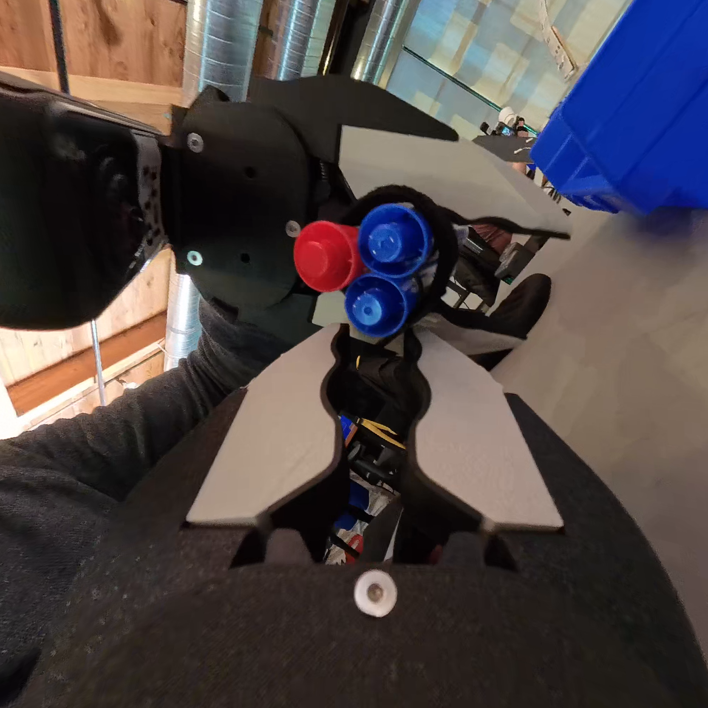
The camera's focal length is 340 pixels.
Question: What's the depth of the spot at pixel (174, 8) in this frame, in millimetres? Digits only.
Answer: 2552

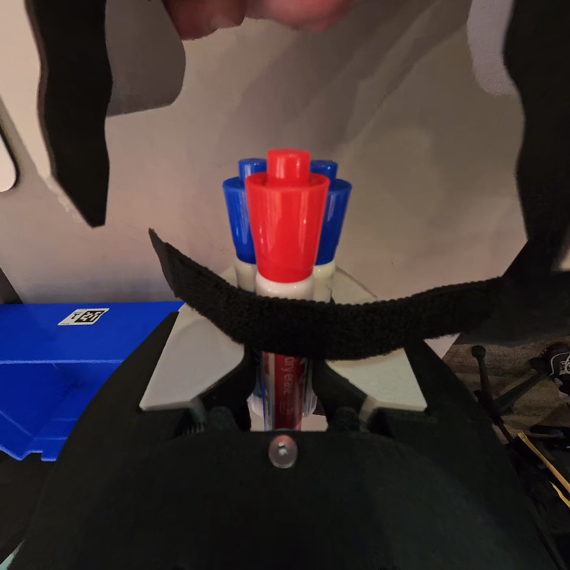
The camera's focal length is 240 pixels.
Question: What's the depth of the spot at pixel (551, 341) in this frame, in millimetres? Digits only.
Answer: 1337

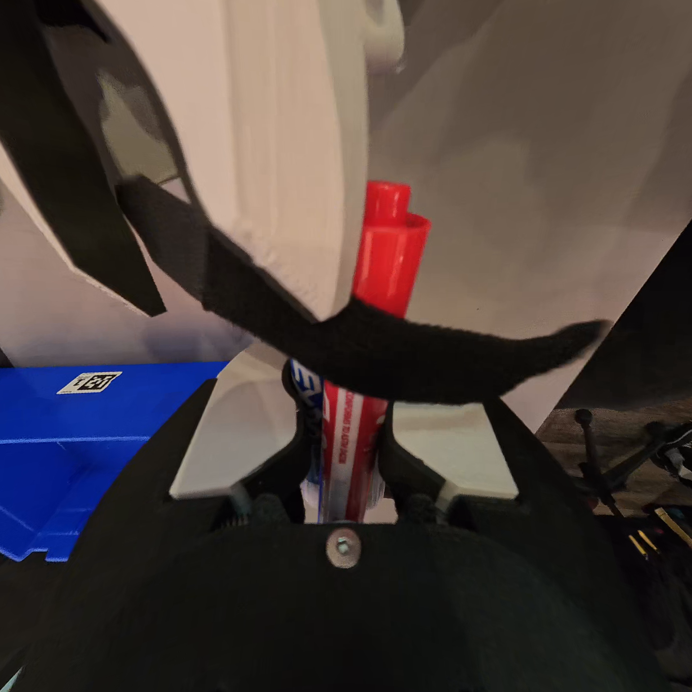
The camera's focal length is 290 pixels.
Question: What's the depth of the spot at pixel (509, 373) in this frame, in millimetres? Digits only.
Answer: 62

